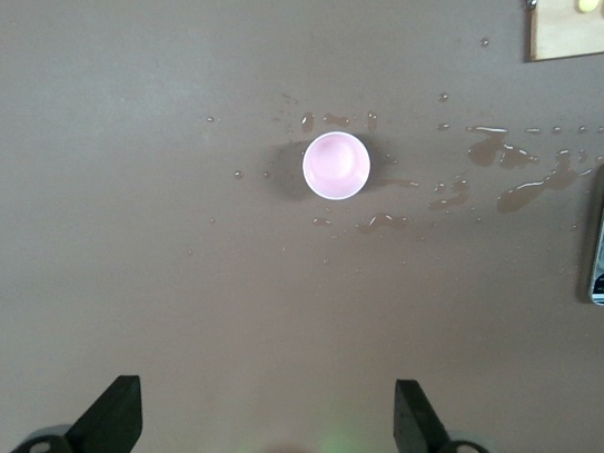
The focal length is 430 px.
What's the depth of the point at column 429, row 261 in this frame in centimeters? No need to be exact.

61 cm

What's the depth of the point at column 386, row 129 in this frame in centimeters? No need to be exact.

57 cm

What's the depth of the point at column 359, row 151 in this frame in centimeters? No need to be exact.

52 cm

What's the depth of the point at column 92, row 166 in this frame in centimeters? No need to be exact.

58 cm

